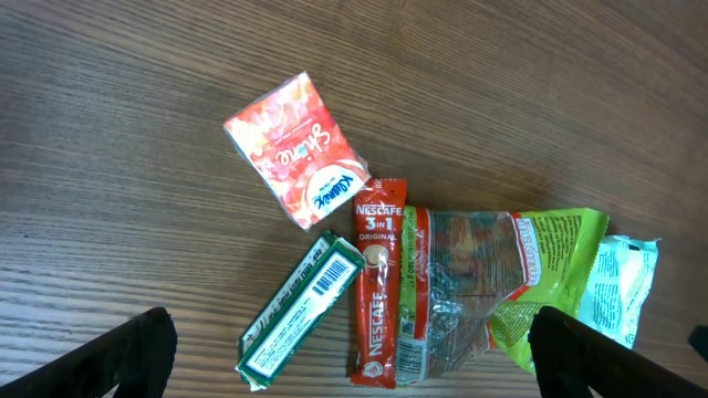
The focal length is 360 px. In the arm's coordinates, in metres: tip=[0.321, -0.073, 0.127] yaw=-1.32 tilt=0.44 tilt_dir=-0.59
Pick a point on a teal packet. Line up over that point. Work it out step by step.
Teal packet: pixel (330, 265)
Where the gripper would land: (279, 217)
Offset right in the picture ≈ 0.025 m
Offset up in the picture ≈ -0.023 m
Picture right, in the arm's axes = (cos(yaw), sin(yaw)) = (cos(-1.32), sin(-1.32)) = (0.248, -0.969)
Picture up, in the arm's axes = (-sin(yaw), cos(yaw)) = (0.969, 0.248)
Move = offset right · picture right + offset up · picture up = 0.025 · (0.248, -0.969) + (-0.023) · (0.969, 0.248) = (-0.016, -0.030) m
Target = tip + move = (0.321, -0.073) + (-0.016, -0.030) = (0.305, -0.103) m
Distance to move = √((-0.016)² + (-0.030)²) = 0.034 m
Lined up already (within 0.02 m)? 0.034 ≥ 0.02, so no
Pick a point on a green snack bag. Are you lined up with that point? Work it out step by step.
Green snack bag: pixel (561, 233)
Where the gripper would land: (279, 217)
Offset right in the picture ≈ 0.196 m
Offset up in the picture ≈ -0.015 m
Picture right, in the arm's axes = (cos(yaw), sin(yaw)) = (cos(-1.32), sin(-1.32)) = (0.248, -0.969)
Picture up, in the arm's axes = (-sin(yaw), cos(yaw)) = (0.969, 0.248)
Move = offset right · picture right + offset up · picture up = 0.196 · (0.248, -0.969) + (-0.015) · (0.969, 0.248) = (0.034, -0.194) m
Target = tip + move = (0.321, -0.073) + (0.034, -0.194) = (0.355, -0.267) m
Distance to move = √(0.034² + (-0.194)²) = 0.197 m
Lined up (within 0.02 m)? 0.197 ≥ 0.02, so no
